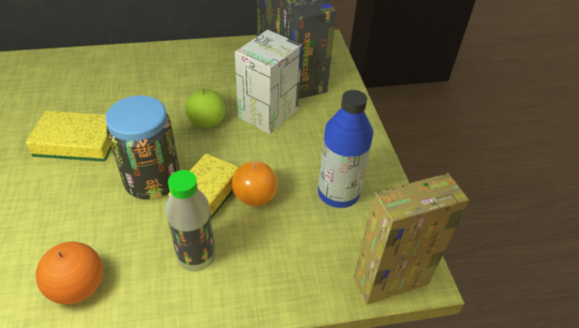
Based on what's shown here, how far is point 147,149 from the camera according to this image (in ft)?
1.991

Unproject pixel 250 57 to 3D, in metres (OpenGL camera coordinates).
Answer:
(-0.057, 0.154, -0.703)

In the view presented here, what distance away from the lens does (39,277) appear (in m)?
0.532

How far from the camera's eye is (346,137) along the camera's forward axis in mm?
592

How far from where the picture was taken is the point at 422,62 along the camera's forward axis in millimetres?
1956

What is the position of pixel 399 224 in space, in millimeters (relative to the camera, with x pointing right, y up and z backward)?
(107, -58, -469)

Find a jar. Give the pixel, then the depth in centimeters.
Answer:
[143, 145], 60.1 centimeters

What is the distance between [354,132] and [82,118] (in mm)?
429

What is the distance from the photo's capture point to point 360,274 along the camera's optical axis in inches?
22.66

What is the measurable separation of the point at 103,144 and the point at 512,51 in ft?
6.762

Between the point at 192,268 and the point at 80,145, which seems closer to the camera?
the point at 192,268

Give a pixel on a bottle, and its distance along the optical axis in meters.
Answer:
(190, 222), 0.532 meters

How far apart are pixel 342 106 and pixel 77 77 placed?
53.3 cm

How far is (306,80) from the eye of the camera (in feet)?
2.695

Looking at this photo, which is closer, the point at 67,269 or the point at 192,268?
the point at 67,269

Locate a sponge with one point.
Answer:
(70, 137)

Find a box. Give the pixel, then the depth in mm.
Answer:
[305,31], 751 mm

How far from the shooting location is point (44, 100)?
32.30 inches

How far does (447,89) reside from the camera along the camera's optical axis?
6.629 ft

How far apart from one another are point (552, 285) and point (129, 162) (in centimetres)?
128.6

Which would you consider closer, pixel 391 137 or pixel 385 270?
pixel 385 270
